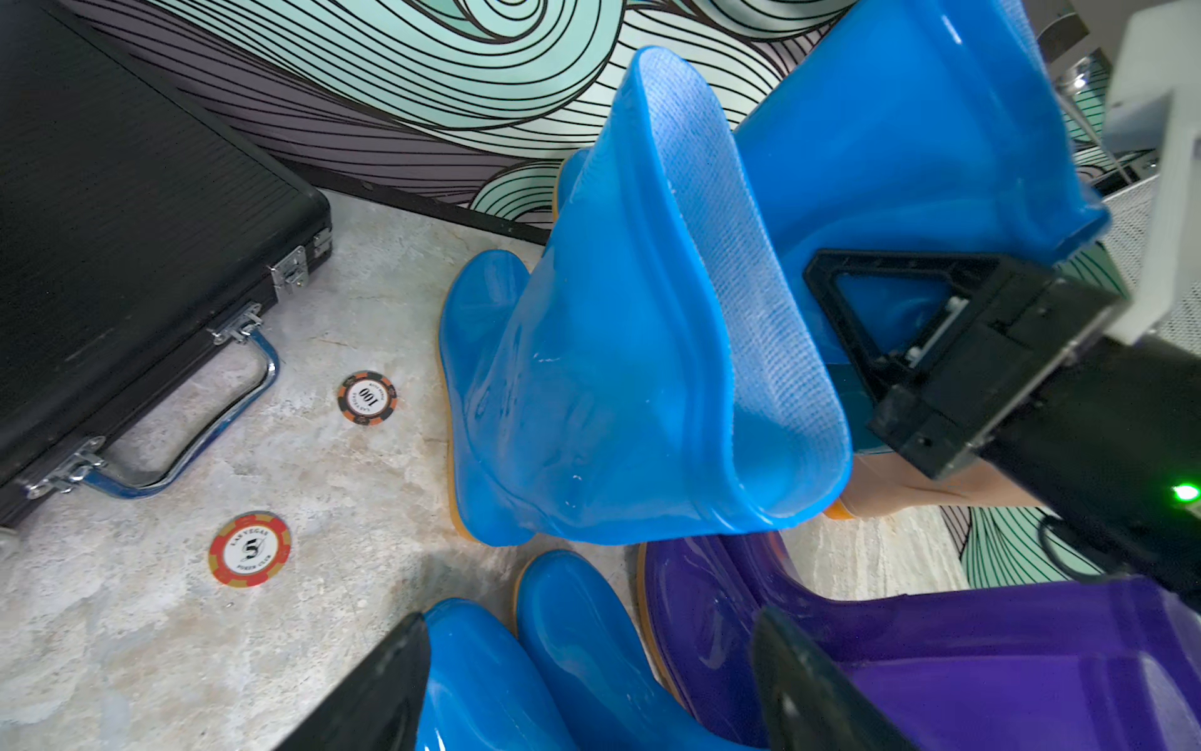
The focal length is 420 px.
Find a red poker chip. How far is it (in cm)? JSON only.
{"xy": [252, 543], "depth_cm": 25.9}
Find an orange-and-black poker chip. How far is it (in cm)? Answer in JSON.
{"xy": [364, 392], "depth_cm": 32.4}
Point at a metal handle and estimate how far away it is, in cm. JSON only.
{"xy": [106, 483], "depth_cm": 22.4}
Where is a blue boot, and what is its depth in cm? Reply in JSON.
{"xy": [665, 330], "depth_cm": 12.5}
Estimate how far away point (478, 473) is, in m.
0.274
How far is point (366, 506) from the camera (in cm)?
29.6
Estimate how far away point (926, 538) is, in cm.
60.7
